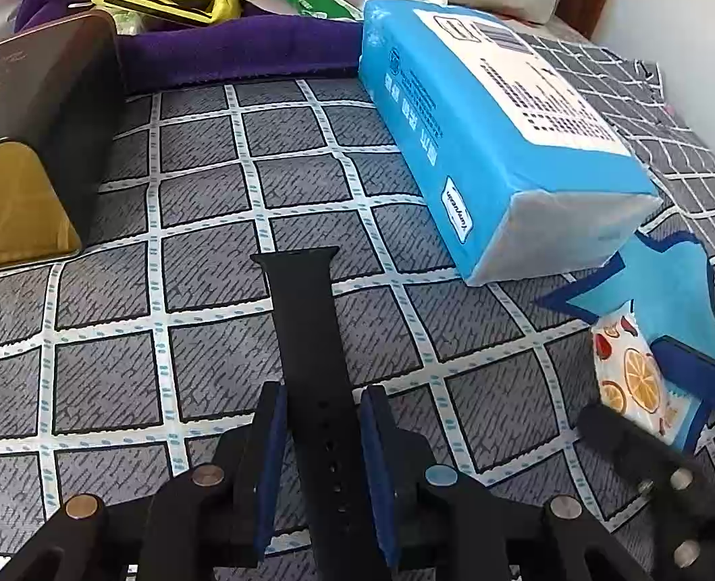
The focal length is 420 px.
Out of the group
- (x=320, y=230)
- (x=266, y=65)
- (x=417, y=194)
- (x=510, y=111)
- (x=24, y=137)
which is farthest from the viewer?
(x=266, y=65)

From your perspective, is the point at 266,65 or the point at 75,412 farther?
the point at 266,65

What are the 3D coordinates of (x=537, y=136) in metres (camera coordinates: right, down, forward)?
(0.064, -0.053, 0.129)

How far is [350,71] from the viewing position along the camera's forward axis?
0.756 ft

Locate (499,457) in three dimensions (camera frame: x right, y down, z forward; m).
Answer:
(0.048, 0.055, 0.124)

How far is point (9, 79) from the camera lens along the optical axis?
10.3 cm

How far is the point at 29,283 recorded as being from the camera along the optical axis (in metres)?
0.126

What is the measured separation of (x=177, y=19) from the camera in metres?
0.211

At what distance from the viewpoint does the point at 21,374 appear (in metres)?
0.107

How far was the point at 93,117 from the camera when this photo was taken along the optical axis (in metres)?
0.142

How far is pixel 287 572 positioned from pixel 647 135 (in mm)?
393

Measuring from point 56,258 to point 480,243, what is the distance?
16.3 centimetres

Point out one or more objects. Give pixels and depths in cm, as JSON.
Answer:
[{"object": "blue star", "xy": [674, 289], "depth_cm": 18.0}, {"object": "checked grey bedsheet", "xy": [208, 201], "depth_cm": 16.1}, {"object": "purple cloth", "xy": [233, 47], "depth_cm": 19.3}, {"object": "black watch strap", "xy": [321, 398], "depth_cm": 12.4}, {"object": "blue tissue pack", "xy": [491, 140], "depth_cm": 12.5}]

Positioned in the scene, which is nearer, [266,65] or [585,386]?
[585,386]

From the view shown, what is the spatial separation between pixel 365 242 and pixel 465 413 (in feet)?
0.251

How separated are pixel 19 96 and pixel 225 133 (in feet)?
0.349

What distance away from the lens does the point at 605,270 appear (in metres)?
0.178

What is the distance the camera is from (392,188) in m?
0.181
